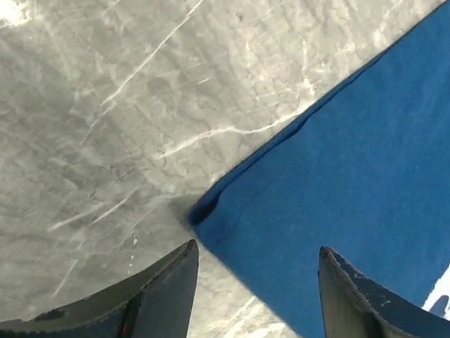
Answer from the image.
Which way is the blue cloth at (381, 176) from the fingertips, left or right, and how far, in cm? 9.9 cm to the right
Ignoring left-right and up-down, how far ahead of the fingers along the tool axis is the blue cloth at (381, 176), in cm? 14.0 cm
